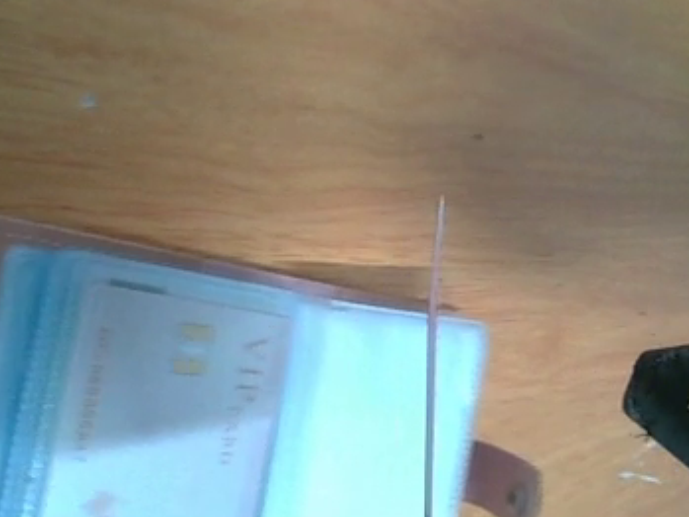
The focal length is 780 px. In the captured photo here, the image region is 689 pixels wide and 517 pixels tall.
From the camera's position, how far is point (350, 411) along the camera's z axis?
0.202 meters

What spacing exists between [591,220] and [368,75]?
0.425 feet

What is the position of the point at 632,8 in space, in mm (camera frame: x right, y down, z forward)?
(116, -100, 307)

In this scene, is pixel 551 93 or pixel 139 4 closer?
pixel 139 4

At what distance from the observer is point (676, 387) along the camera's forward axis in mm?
162

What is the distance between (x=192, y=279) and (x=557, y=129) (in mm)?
163

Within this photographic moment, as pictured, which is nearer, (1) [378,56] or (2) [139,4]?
(2) [139,4]

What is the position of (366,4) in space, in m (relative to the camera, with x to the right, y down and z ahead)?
(0.006, -0.068, 0.214)

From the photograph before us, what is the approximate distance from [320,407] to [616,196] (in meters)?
0.178

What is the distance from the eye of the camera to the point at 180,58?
0.179 metres

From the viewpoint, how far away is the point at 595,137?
29.8 centimetres

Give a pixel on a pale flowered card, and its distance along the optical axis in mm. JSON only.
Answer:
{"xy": [162, 464], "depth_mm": 168}

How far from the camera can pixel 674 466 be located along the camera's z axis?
38.1 cm

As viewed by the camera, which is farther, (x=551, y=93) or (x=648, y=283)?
(x=648, y=283)

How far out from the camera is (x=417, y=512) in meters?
0.220

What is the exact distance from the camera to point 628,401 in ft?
0.539

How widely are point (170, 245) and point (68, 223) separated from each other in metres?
0.024

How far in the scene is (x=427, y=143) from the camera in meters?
0.235
